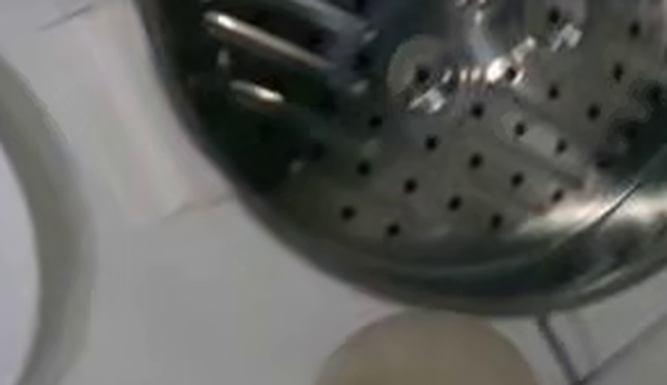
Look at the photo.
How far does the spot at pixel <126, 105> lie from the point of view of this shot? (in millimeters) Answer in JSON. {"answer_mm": 299}
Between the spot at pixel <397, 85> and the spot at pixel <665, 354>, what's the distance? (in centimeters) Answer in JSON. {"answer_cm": 35}
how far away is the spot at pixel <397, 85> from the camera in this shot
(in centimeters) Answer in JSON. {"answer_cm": 36}
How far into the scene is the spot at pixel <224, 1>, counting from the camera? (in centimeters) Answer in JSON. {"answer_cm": 34}
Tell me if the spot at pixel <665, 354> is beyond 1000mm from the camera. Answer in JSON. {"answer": false}
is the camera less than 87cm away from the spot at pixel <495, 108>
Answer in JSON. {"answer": true}
